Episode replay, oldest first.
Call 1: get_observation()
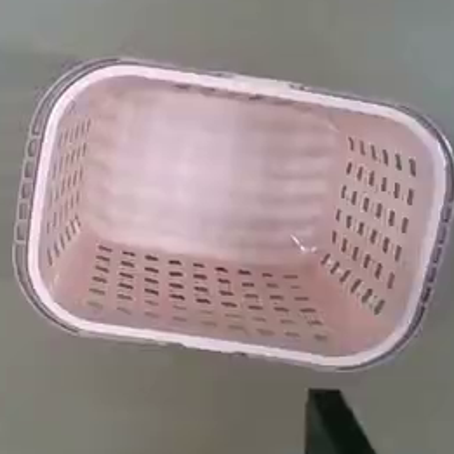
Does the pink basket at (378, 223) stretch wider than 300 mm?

No

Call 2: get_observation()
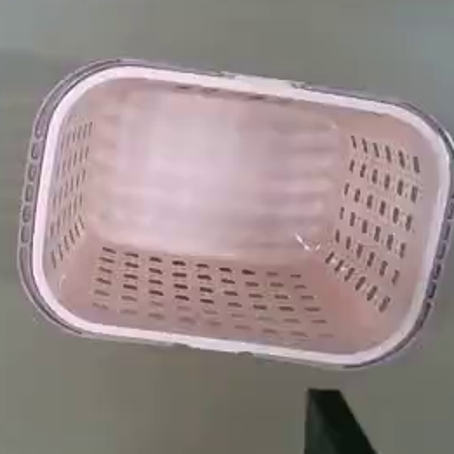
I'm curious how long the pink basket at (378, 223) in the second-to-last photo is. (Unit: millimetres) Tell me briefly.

Around 302 mm, longest side.

